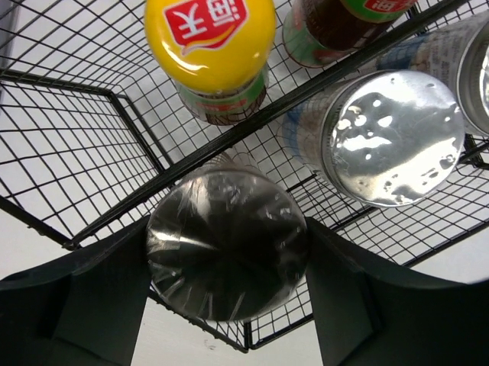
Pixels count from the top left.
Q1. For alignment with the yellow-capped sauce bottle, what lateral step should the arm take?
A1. 0.002 meters left

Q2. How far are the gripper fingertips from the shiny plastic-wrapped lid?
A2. 0.037 meters

